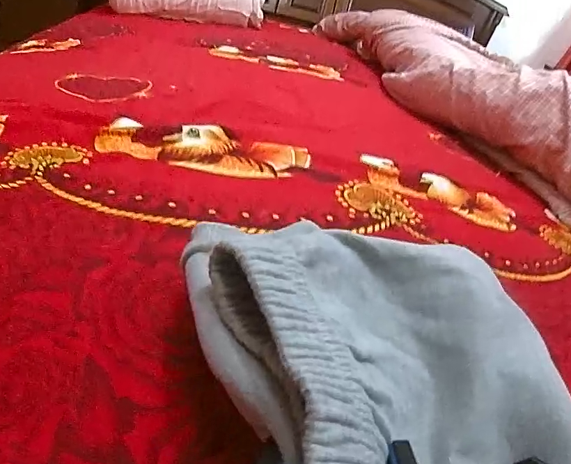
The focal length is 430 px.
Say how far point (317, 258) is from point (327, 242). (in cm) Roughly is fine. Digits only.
1
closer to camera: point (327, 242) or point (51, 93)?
point (327, 242)
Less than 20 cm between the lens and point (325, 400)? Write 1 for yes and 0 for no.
1
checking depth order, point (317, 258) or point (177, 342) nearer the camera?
point (317, 258)
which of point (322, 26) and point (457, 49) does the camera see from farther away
point (322, 26)
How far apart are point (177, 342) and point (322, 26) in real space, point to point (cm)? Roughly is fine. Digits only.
163
